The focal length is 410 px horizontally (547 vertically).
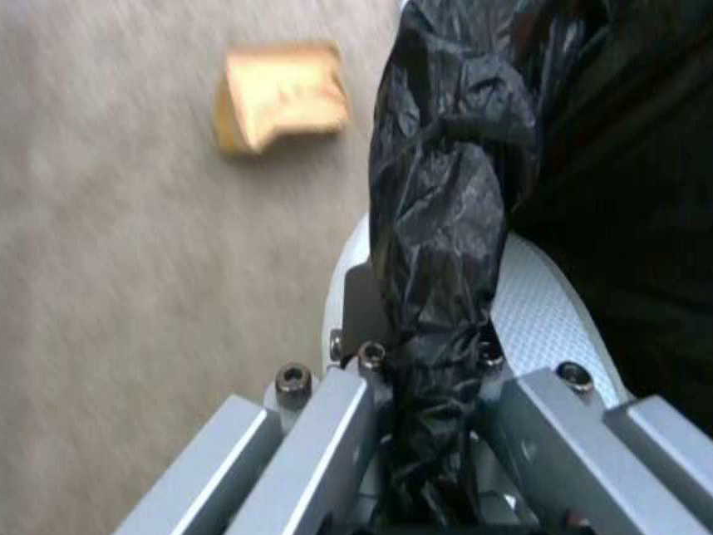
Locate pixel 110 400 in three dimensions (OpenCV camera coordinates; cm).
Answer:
(-24.7, 10.0, 41.2)

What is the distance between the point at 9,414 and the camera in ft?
1.276

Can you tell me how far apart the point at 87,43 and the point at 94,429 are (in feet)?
1.085

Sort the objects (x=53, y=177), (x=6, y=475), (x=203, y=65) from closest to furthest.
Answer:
(x=6, y=475) < (x=53, y=177) < (x=203, y=65)

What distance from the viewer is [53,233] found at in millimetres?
429

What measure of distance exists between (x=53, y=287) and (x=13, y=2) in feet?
0.851

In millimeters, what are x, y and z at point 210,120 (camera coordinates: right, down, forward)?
(-178, -135, 498)

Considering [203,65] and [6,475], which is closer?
[6,475]

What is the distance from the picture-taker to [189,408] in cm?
43.0

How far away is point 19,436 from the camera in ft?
1.272

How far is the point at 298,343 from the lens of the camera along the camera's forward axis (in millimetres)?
473

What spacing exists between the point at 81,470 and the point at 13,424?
6.9 cm

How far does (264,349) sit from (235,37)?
30.6 cm

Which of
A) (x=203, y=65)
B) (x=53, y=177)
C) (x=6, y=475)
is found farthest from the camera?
(x=203, y=65)

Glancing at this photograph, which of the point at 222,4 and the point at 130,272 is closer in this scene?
the point at 130,272

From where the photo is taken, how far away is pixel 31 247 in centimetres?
42.1

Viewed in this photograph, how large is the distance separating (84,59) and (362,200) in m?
0.350

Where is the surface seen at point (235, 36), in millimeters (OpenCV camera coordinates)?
(-158, -227, 530)

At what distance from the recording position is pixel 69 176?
44.4 cm

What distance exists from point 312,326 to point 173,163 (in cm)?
21.6

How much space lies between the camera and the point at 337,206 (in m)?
0.521

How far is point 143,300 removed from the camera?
0.439 meters

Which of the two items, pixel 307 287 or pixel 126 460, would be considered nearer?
pixel 126 460
